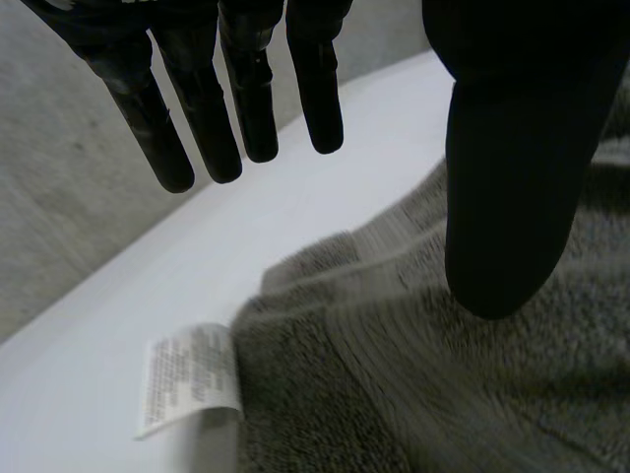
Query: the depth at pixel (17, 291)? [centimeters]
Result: 49.1 centimeters
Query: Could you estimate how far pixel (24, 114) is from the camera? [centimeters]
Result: 49.3 centimeters
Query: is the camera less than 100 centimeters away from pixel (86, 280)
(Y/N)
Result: Y
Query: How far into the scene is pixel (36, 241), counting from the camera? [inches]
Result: 19.9 inches
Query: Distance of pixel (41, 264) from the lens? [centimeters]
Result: 50.9 centimeters
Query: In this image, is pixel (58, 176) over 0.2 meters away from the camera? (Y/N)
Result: Y
